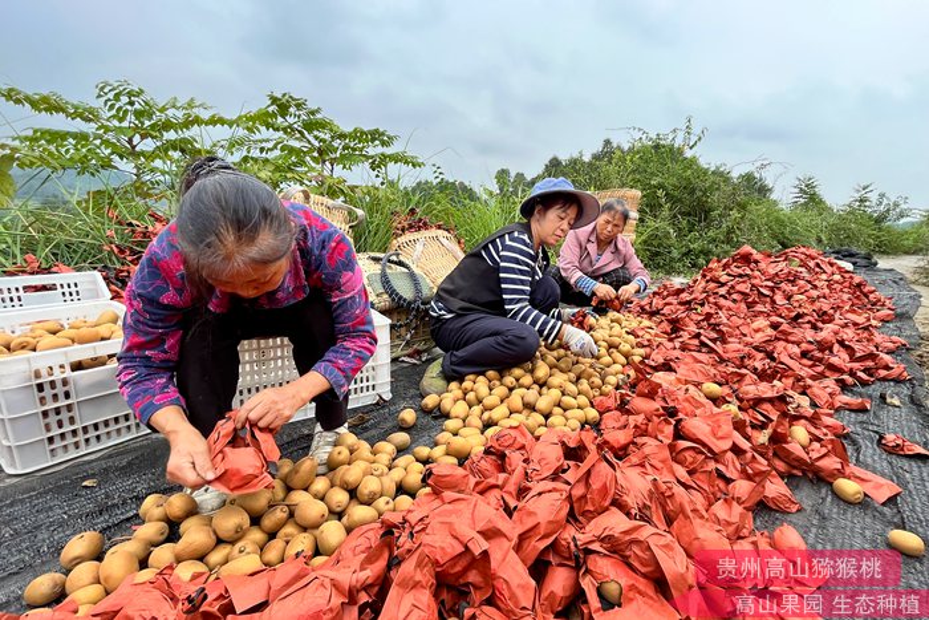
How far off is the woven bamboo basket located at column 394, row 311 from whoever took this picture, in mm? Approximately 2266 mm.
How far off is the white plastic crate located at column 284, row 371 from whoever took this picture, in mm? Approximately 1670 mm.
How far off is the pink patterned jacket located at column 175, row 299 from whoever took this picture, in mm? Approximately 1180 mm.
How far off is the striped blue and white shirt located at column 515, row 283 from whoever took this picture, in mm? Approximately 1933 mm.
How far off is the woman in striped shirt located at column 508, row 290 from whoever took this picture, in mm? Approximately 1939 mm.
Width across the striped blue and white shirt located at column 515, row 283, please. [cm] Approximately 41.8 cm.
